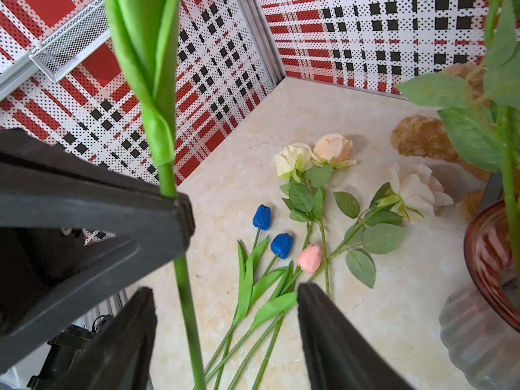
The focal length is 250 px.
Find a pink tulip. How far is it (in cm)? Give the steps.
Location: (310, 256)
Edges: (301, 268), (321, 248)
Size in the image = sqrt((321 - 301)**2 + (268 - 248)**2) = 28 px
Real size ~ 4.4 cm
Depth = focal length * real size / size in the image = 250 * 4.4 / 28 = 39.3 cm
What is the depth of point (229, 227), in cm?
55.7
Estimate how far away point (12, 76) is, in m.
0.486
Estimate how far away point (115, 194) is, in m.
0.078
